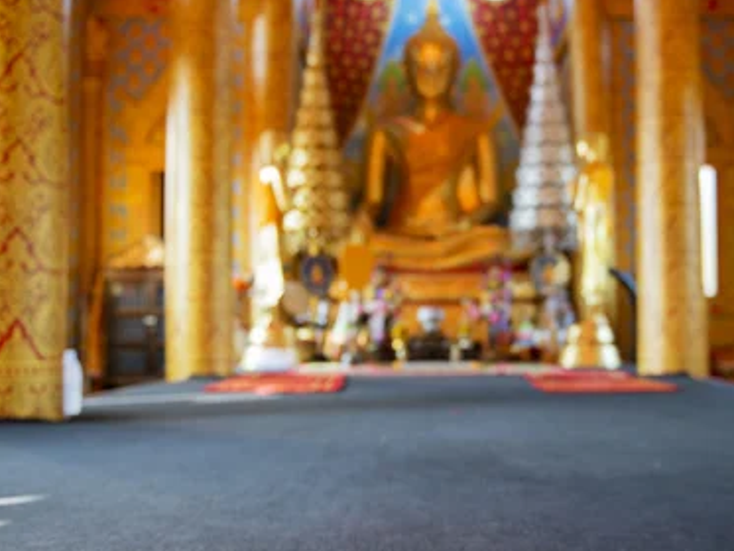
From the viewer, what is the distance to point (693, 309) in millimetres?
8137

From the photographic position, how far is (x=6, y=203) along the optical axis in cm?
442

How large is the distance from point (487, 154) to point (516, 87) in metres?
2.14

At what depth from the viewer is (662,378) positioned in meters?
7.78

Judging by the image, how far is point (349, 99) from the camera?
16765 millimetres

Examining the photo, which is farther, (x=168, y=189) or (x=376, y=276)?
(x=376, y=276)

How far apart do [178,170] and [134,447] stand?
18.5 feet

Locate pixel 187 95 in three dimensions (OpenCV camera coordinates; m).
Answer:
(-1.86, -1.88, 8.93)

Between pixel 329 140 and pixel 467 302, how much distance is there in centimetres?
344

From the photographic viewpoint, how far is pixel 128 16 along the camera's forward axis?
13.7 m

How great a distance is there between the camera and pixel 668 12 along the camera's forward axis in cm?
836

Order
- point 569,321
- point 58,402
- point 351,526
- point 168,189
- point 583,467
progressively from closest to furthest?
point 351,526 → point 583,467 → point 58,402 → point 168,189 → point 569,321

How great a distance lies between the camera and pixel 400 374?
9.18 meters

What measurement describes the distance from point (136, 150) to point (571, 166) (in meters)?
6.84

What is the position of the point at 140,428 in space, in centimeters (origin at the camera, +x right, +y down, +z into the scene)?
(-115, 78, 436)

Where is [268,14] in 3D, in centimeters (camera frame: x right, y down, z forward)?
(-153, -409, 1336)

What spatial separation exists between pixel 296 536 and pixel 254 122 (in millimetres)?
11868

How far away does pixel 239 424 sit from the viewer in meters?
4.51

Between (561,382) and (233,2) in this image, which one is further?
(233,2)

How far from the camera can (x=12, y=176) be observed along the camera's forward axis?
14.6 feet

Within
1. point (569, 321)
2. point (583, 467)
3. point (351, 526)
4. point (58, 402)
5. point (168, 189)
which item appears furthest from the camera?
point (569, 321)

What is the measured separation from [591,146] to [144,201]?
7030 millimetres

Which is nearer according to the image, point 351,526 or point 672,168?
point 351,526
